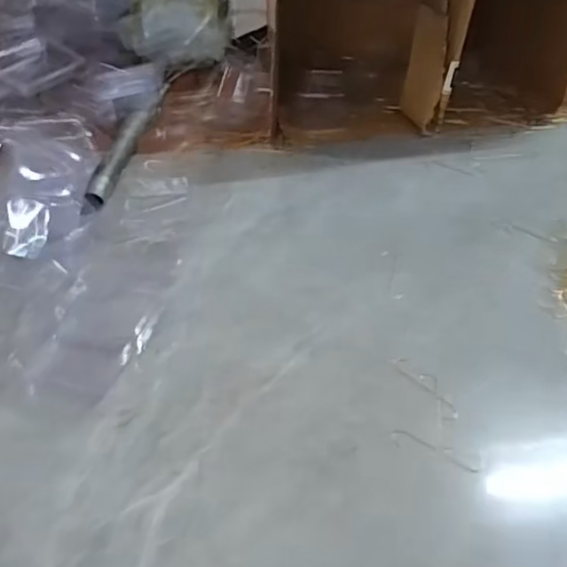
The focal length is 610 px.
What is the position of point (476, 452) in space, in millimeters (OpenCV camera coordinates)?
(134, 116, 430)

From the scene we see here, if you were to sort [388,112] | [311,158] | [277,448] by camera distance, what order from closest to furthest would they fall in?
1. [277,448]
2. [311,158]
3. [388,112]

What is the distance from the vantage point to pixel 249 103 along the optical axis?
0.76 metres

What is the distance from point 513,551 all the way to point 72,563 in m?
0.27

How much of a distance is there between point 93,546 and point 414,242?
35.9 cm

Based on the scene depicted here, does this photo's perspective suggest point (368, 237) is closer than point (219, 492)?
No

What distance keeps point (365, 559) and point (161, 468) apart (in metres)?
0.15

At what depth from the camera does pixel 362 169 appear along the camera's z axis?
0.67 meters

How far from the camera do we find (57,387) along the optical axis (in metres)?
0.49

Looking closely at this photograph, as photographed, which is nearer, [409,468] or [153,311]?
[409,468]

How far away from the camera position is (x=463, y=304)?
513mm

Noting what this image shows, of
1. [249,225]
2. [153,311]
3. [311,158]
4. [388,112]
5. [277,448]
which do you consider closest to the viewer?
[277,448]

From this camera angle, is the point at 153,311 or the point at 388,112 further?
the point at 388,112

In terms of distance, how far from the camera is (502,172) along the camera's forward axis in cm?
66.7

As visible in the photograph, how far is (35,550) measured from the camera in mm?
404

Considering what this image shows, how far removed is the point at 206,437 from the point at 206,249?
0.645 ft

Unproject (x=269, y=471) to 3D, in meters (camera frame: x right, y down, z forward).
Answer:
(-0.009, 0.124, 0.423)

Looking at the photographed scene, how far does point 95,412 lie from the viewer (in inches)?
18.58

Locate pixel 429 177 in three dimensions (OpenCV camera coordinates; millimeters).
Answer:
(160, -116, 655)

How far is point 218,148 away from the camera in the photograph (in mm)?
718

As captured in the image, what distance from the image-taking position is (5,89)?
0.70 metres

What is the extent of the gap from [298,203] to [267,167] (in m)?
0.07

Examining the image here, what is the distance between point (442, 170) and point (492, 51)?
0.922 ft
